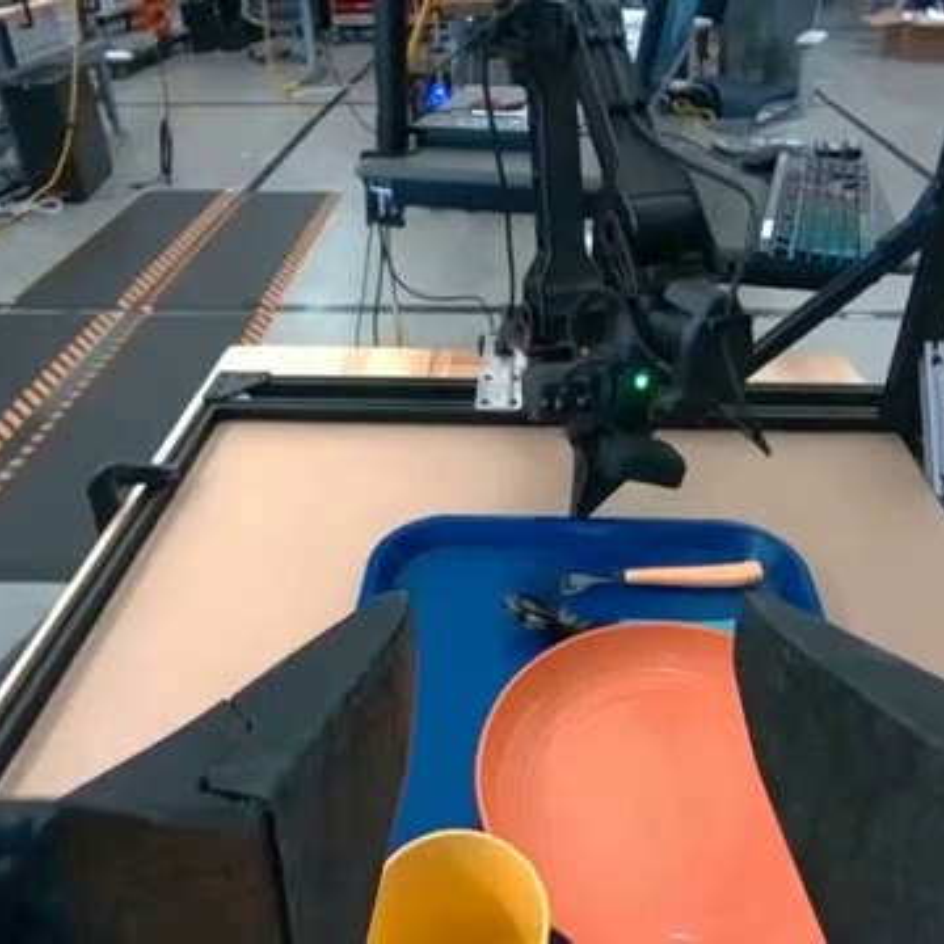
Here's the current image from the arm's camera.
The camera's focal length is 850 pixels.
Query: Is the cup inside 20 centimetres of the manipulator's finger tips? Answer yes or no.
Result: No
